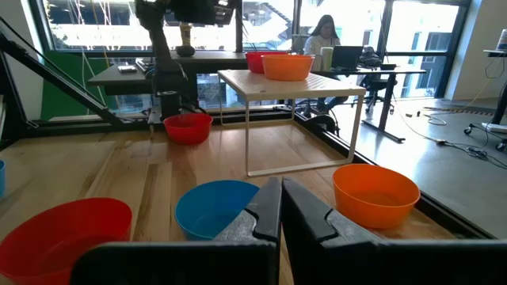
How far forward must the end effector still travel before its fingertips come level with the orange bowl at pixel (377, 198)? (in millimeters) approximately 262 mm
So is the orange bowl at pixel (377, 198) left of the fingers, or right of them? right
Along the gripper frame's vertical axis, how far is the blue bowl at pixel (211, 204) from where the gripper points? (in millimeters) 154 mm down
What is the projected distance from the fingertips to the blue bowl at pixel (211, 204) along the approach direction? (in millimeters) approximately 224 mm
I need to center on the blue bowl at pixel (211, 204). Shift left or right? left
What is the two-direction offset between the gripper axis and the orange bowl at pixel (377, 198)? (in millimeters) 175 mm to the right / 168 mm down
